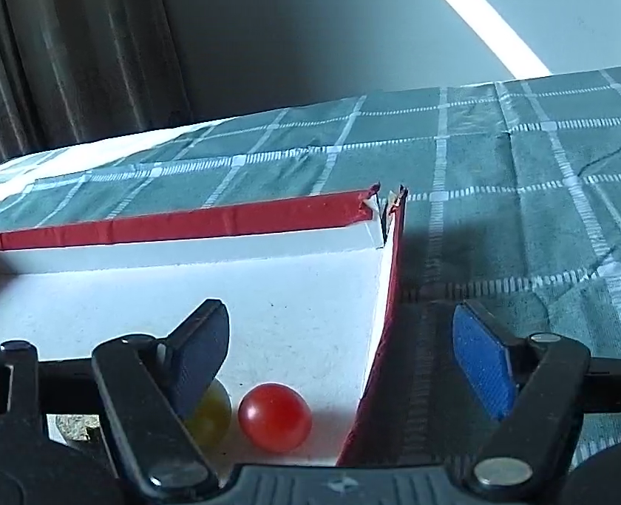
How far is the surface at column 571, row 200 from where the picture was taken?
Close to 30 centimeters.
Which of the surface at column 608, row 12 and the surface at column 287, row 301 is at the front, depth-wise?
The surface at column 287, row 301 is nearer.
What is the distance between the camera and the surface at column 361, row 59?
It's about 111 centimeters away.
